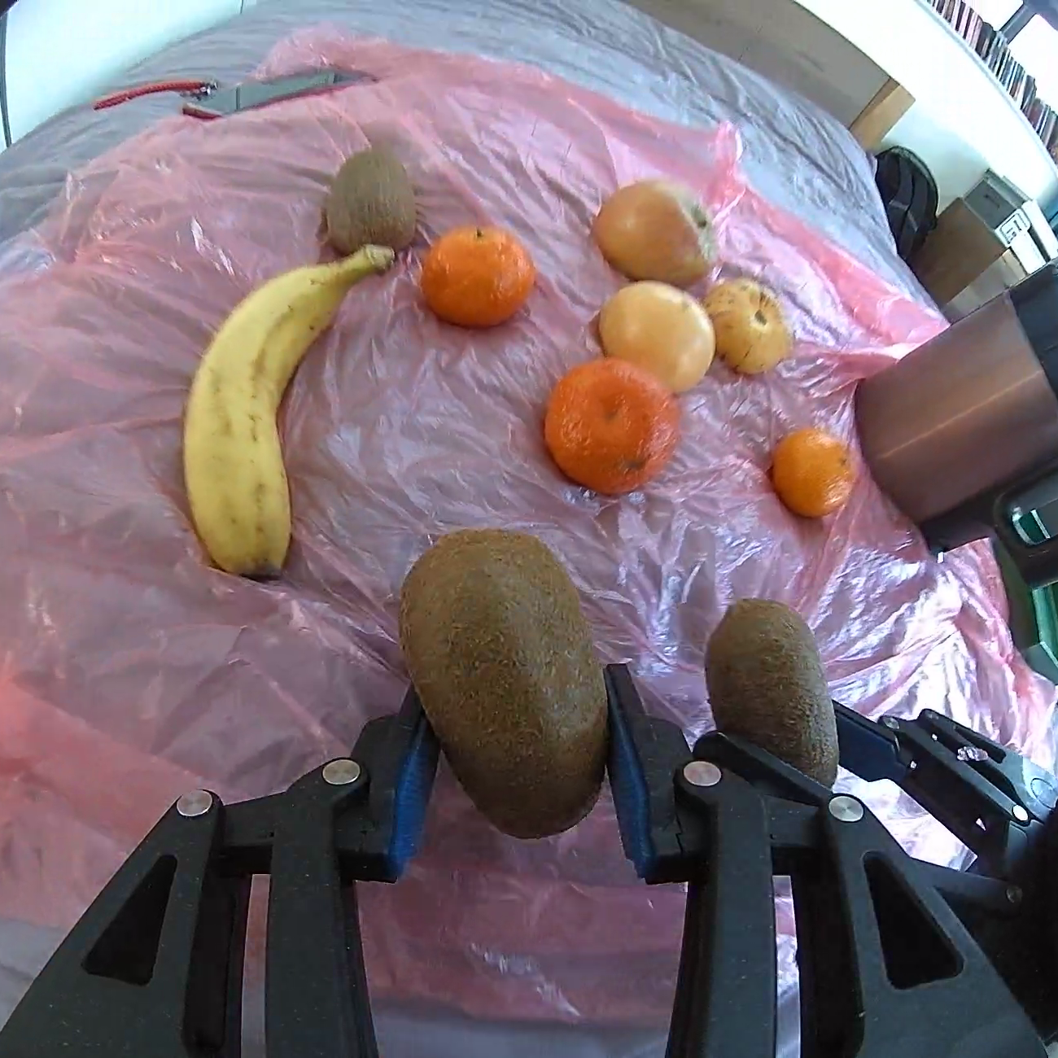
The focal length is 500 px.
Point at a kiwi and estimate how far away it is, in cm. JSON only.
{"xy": [504, 670], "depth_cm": 8.6}
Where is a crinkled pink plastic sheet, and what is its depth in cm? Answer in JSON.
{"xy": [119, 637], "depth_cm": 9.5}
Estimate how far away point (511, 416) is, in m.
0.174
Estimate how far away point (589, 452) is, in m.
0.161
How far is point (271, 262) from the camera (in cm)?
15.9
